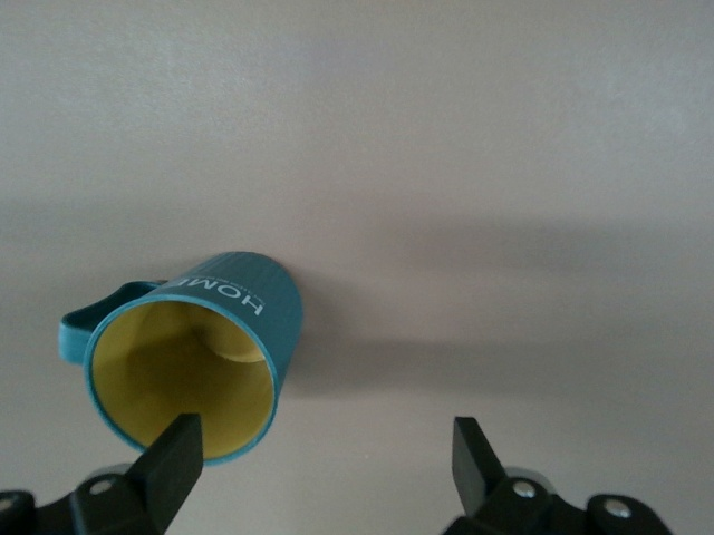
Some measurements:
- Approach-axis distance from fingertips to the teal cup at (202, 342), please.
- That'd be 11.7 cm.
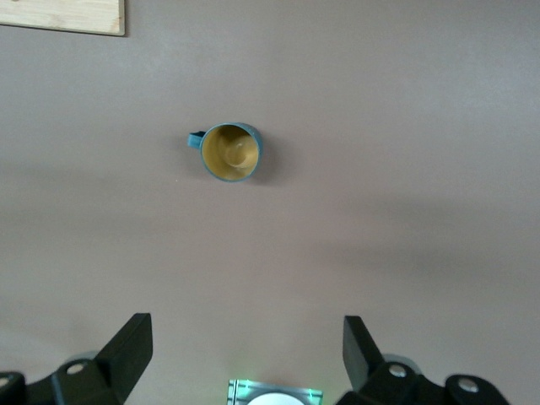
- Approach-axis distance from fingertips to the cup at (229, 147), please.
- That'd be 38.7 cm.
